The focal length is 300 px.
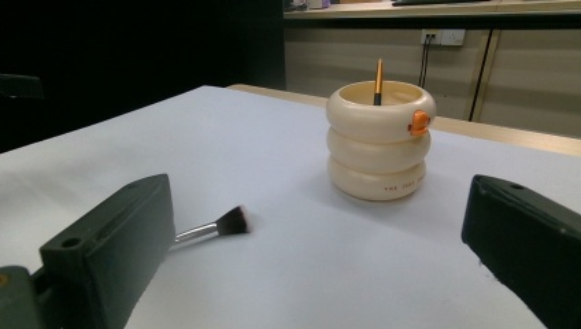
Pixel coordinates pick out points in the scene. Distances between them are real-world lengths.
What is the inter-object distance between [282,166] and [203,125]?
0.683 ft

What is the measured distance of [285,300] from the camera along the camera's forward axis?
213 millimetres

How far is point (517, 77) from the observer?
123.9cm

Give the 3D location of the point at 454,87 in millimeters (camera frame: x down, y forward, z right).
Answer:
(-359, 1389, 770)

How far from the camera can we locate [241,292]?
222mm

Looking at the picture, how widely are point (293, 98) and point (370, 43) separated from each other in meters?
1.051

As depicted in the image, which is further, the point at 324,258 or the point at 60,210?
the point at 60,210

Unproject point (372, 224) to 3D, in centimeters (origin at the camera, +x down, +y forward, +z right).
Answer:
(5.6, 27.3, 7.5)

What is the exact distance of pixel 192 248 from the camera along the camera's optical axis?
0.866 feet

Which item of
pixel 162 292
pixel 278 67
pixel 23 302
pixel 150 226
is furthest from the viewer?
pixel 278 67

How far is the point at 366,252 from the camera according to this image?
244 millimetres

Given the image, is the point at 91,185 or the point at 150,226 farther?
the point at 91,185

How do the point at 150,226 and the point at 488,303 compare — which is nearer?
the point at 150,226

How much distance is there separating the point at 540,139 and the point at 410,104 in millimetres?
303

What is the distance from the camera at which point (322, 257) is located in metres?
0.245

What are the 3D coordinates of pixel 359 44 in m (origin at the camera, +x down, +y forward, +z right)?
(-0.621, 1.551, 0.364)

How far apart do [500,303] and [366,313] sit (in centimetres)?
9.0

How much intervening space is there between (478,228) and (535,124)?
156.3 centimetres

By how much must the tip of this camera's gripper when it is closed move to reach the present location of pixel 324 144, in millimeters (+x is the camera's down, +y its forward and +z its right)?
(-33, 306, 39)

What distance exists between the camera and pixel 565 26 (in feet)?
2.762

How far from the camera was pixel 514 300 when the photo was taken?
0.648ft

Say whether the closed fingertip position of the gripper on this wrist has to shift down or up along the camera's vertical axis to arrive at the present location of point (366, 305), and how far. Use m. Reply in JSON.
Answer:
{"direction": "down", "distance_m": 0.091}

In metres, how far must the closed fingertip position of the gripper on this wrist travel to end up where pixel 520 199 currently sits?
0.062

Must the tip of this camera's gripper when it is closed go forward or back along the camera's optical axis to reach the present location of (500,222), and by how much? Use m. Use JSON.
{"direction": "back", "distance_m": 0.037}

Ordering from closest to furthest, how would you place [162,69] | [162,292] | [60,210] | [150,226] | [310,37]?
[150,226]
[162,292]
[60,210]
[162,69]
[310,37]

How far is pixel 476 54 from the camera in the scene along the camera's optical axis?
4.208 feet
